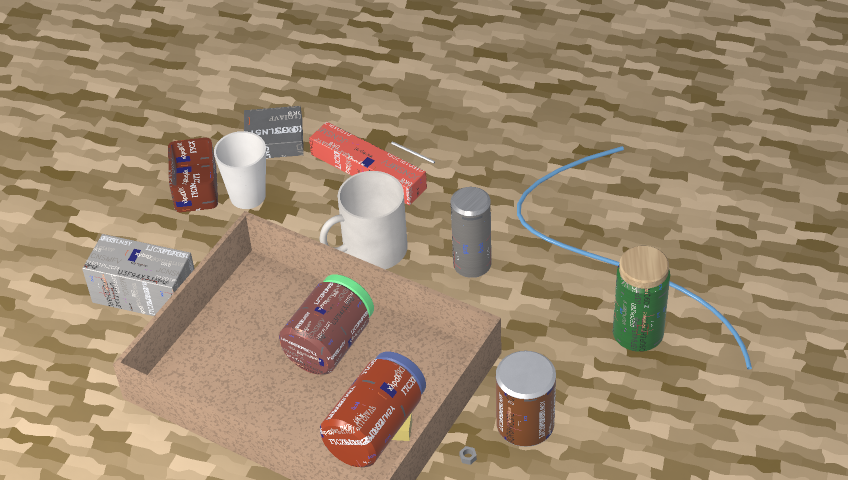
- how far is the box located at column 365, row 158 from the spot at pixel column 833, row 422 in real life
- about 0.76 m
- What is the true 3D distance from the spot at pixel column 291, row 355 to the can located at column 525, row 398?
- about 0.34 m
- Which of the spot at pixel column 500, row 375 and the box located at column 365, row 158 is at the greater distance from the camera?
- the box located at column 365, row 158
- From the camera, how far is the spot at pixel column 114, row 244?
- about 2.27 m
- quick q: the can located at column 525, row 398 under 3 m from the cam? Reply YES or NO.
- YES
